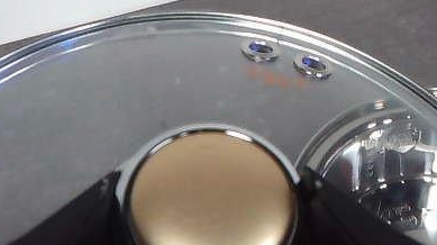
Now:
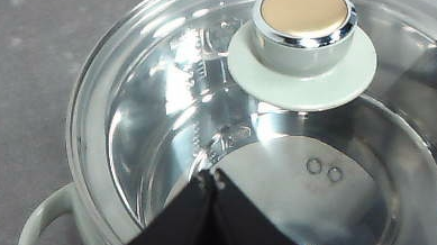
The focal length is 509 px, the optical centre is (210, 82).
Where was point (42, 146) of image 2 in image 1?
hidden
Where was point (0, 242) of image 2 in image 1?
out of view
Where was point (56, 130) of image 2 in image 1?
hidden
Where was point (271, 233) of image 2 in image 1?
on the gripper
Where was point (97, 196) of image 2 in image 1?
out of view
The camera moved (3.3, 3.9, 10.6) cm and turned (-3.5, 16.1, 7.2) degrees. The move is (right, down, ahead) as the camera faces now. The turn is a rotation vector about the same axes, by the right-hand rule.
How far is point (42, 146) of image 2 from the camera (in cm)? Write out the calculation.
In image 1: hidden, so can't triangulate
Estimated depth ≈ 43.2 cm
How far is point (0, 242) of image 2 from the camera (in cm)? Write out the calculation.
In image 1: out of view, so can't triangulate
Estimated depth ≈ 37.3 cm
